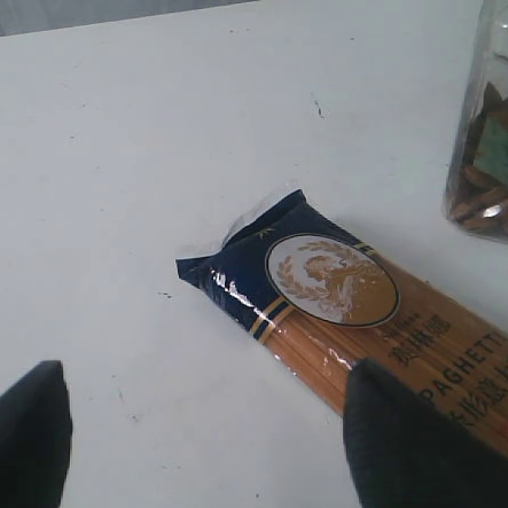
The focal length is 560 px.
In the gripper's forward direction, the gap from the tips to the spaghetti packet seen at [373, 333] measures 12.5 centimeters.
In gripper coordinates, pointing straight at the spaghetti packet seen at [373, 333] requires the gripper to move down.
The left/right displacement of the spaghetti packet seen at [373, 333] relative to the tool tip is 7.7 centimeters to the right.
